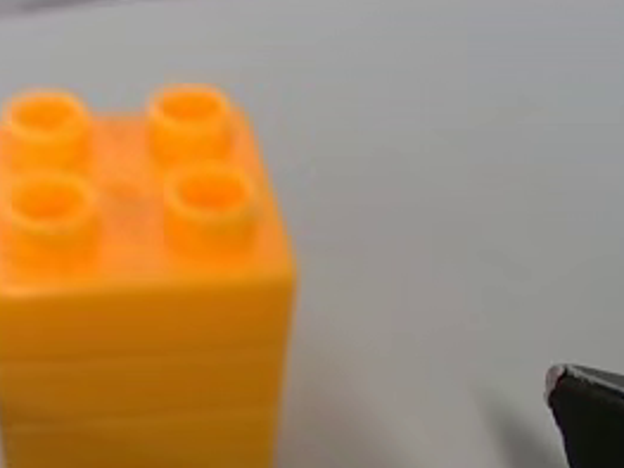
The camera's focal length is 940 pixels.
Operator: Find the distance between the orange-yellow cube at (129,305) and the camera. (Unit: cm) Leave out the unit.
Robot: 9.1
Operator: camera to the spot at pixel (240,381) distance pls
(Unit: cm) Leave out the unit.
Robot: 10.1
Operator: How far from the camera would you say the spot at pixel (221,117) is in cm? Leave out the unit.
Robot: 10.6
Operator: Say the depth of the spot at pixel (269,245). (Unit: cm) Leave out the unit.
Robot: 9.5
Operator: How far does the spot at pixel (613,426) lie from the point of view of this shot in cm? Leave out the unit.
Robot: 9.6
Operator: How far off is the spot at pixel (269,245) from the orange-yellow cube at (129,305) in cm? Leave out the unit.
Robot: 1.5
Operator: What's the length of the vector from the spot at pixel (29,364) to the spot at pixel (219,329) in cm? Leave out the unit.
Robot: 2.0
